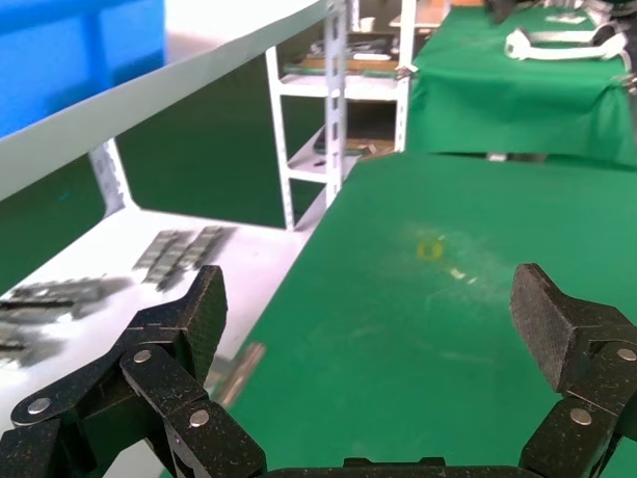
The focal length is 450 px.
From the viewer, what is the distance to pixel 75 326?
63.5cm

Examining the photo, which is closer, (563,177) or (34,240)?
(563,177)

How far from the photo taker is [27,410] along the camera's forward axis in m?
0.093

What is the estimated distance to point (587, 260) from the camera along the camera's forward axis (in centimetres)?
51.4

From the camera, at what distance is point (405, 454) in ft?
1.101

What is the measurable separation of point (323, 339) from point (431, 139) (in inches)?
35.75

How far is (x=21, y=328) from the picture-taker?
63.3cm

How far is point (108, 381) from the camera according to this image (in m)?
0.105

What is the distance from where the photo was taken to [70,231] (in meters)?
2.247

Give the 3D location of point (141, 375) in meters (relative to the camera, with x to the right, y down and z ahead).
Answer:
(-0.039, 0.031, 0.102)

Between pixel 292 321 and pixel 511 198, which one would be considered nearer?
pixel 292 321

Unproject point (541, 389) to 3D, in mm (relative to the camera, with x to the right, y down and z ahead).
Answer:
(192, 129, 376)

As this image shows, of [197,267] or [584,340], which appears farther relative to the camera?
[197,267]

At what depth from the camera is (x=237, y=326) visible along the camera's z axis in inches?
24.03

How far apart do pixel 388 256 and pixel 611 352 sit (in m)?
0.439

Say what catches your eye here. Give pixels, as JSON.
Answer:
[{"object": "green tabletop", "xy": [538, 265]}]

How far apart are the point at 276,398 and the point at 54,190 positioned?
8.707ft

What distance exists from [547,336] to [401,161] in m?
0.649
